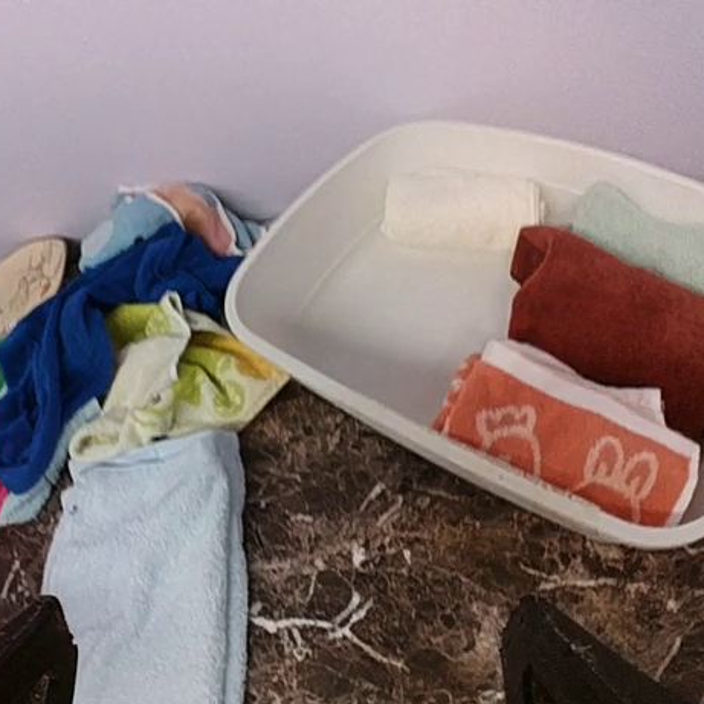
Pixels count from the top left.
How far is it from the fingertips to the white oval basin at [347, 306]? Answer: 13.3 in
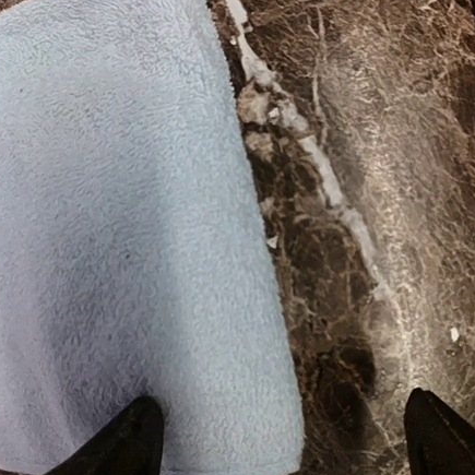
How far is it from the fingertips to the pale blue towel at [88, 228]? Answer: 3.0 in
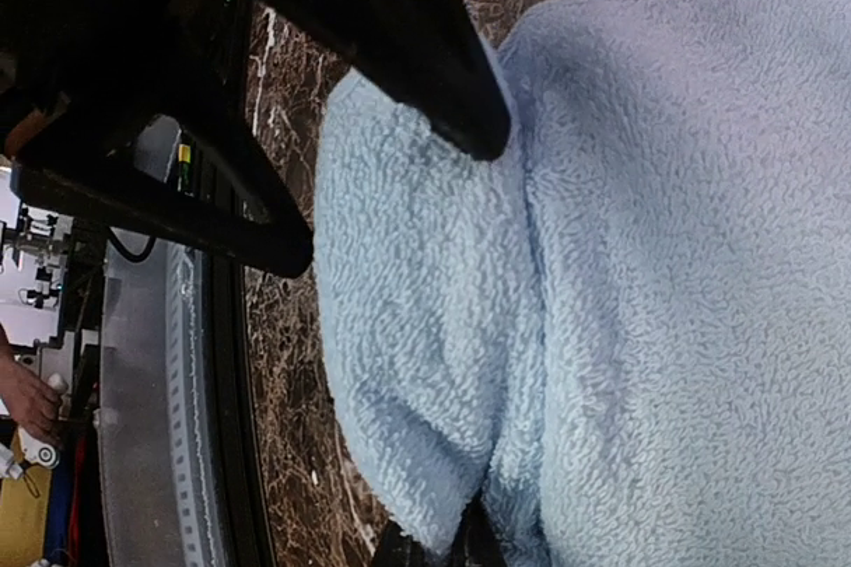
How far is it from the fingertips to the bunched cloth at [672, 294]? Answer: 2.6 in
